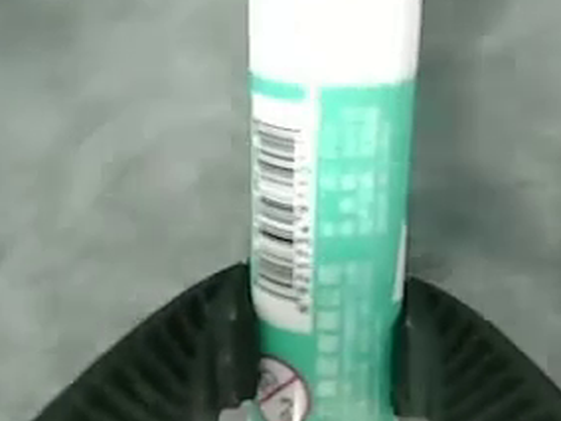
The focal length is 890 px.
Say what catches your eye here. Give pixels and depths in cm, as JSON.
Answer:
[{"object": "glue stick", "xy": [332, 103], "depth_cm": 10.3}]

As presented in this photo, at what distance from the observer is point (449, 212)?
12.8 cm

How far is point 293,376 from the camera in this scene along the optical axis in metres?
0.118

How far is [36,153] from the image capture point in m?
0.131

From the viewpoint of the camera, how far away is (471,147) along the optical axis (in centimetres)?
12.5

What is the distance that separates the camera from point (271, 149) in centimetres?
10.8

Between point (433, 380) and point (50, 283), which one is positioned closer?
point (433, 380)

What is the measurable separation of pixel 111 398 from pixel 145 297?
34mm

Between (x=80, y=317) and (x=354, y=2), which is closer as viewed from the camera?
(x=354, y=2)

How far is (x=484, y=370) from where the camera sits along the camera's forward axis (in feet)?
0.353

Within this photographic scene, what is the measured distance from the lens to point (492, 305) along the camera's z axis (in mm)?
132

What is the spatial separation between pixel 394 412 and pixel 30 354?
0.057 metres

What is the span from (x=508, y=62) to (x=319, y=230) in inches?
1.47

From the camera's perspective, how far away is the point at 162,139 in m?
0.129

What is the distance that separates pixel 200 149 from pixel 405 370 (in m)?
0.042

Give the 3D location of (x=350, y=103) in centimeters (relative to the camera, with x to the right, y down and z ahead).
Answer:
(0.8, -1.2, 10.3)

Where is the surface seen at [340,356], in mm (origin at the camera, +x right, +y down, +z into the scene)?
(8, 19, 116)
